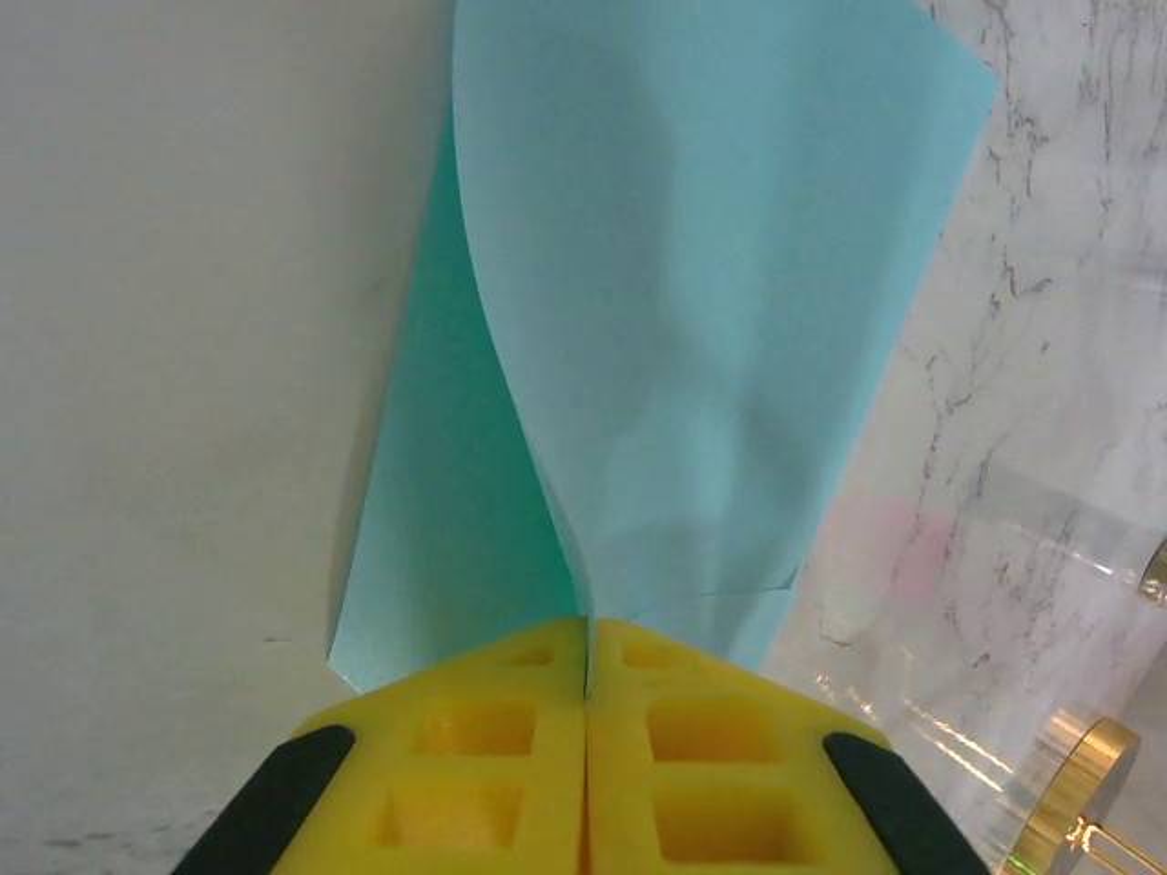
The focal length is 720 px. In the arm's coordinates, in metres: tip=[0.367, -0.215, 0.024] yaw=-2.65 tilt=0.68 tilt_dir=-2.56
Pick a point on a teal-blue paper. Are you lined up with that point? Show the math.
Teal-blue paper: at (706, 186)
Where the gripper would land if lowered straight down: (538, 611)
Offset right in the picture ≈ 0.028 m
Offset up in the picture ≈ 0.057 m
Picture right, in the arm's axes = (cos(yaw), sin(yaw)) = (cos(-2.65), sin(-2.65)) = (-0.882, -0.472)
Picture up, in the arm's axes = (-sin(yaw), cos(yaw)) = (0.472, -0.882)
Move = offset right × picture right + offset up × picture up = 0.028 × (-0.882, -0.472) + 0.057 × (0.472, -0.882) = (0.002, -0.063) m
Target = tip + move = (0.367, -0.215) + (0.002, -0.063) = (0.369, -0.278) m
Length of the move = √(0.002² + (-0.063)²) = 0.063 m
Lined up (within 0.02 m)? 0.063 ≥ 0.02, so no
